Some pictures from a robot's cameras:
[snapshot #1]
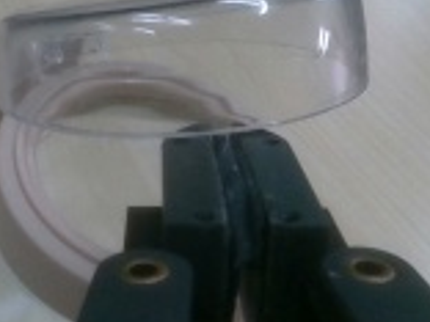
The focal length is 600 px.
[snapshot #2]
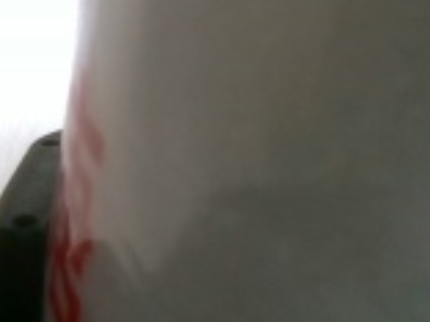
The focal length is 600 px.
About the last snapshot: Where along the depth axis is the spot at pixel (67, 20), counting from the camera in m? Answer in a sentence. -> It's about 0.341 meters away.
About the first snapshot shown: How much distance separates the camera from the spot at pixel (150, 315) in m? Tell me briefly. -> 0.063 meters from the camera.
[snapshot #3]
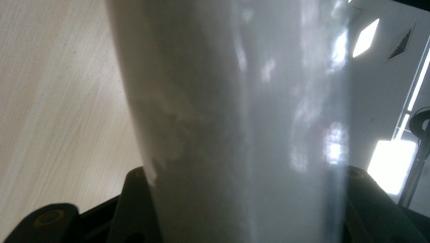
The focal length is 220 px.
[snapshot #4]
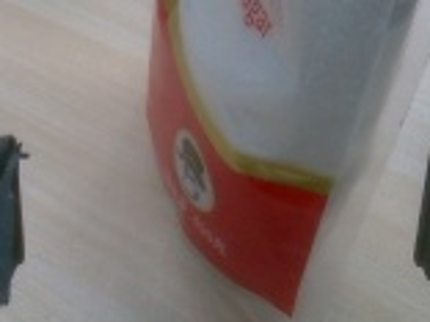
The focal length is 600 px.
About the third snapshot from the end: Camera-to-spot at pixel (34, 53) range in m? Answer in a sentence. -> It's roughly 0.317 meters from the lens.
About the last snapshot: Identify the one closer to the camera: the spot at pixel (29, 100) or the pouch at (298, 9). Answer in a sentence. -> The pouch at (298, 9) is closest.
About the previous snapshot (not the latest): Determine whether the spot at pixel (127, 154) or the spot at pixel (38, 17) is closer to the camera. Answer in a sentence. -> The spot at pixel (38, 17) is in front.
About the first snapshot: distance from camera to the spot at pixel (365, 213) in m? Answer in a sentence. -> I'd estimate 0.306 meters.
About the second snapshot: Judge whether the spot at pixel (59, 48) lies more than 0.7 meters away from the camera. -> no
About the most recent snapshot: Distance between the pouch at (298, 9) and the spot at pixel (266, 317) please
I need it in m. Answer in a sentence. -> It's about 0.099 meters.
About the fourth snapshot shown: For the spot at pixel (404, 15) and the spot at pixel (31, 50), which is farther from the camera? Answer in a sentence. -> The spot at pixel (31, 50) is farther.
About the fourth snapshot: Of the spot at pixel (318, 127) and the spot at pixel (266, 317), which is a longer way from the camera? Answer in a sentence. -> The spot at pixel (266, 317) is more distant.
